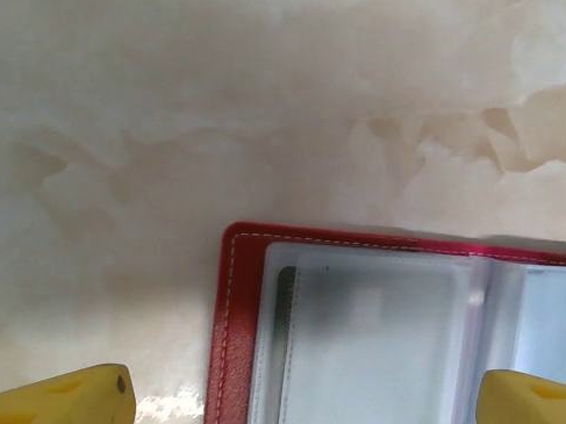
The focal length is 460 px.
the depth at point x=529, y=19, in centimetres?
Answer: Approximately 13.9 cm
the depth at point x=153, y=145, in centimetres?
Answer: Approximately 12.7 cm
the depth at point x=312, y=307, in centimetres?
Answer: Approximately 13.5 cm
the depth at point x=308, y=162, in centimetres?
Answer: Approximately 13.4 cm
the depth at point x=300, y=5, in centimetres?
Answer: Approximately 12.9 cm
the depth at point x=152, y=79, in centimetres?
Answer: Approximately 12.6 cm
